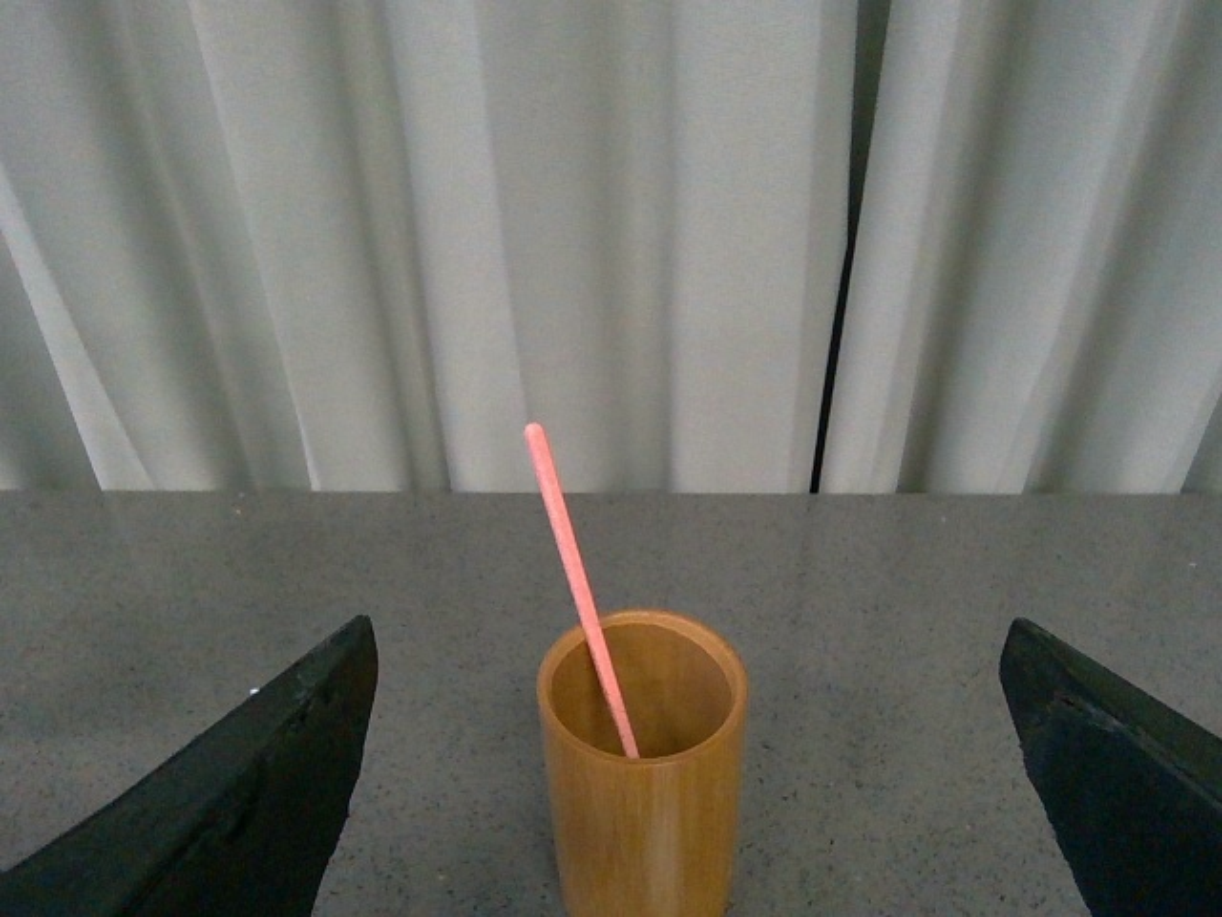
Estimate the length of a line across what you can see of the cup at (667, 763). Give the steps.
Physical size: about 7.3 cm
Edge pixels: (547, 763), (739, 763)
Size in the image = 739 - 547 = 192 px
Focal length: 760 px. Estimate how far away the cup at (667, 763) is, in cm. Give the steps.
Depth = focal length * physical size / size in the image = 760 * 7.3 / 192 = 28.9 cm
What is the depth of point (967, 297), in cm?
59.9
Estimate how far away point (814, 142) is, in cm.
51.1
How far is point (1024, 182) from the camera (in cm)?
53.8
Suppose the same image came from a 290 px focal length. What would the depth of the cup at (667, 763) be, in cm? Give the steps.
Depth = focal length * physical size / size in the image = 290 * 7.3 / 192 = 11.0 cm
